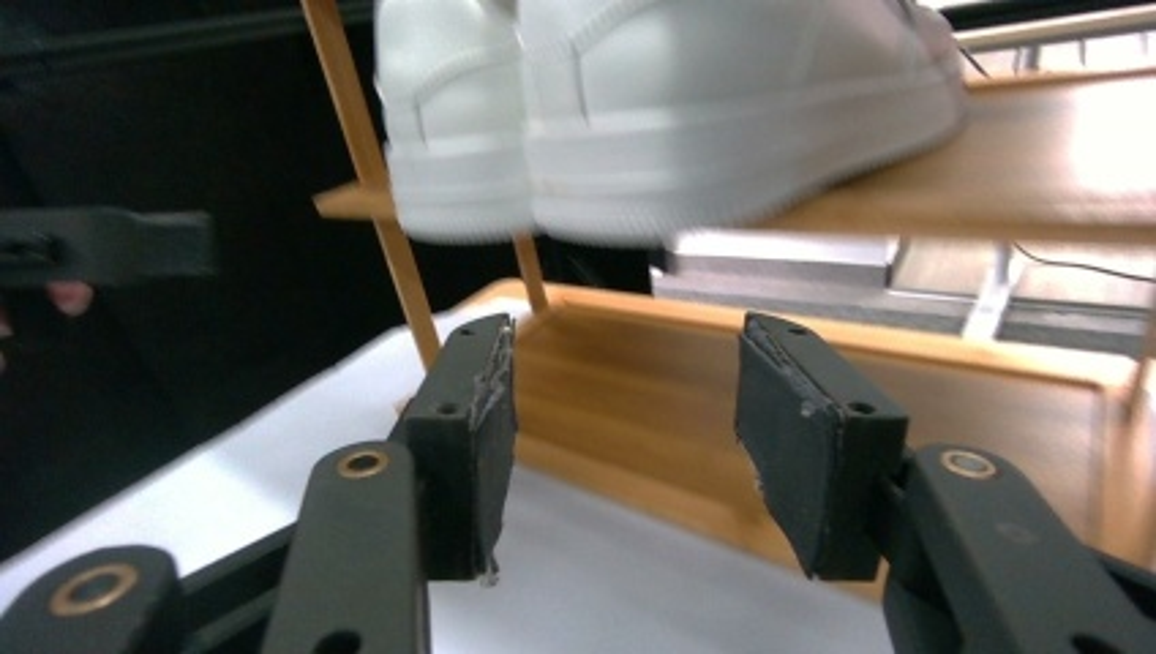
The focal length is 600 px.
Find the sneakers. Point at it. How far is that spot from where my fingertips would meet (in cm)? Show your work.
Where the fingertips would meet: at (623, 361), depth ≈ 11.2 cm
Sneakers: at (737, 94), depth ≈ 19.2 cm
Ahead = object depth − fingertip depth = 19.2 − 11.2 = 8.0 cm
Right of the fingertips ≈ 4.3 cm
Down from the fingertips ≈ -8.2 cm
Total distance = √(ahead² + right² + down²) = √(8.0² + 4.3² + (-8.2)²) = 12.2 cm
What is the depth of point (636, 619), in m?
0.290
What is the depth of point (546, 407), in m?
0.457
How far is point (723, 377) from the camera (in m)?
0.446
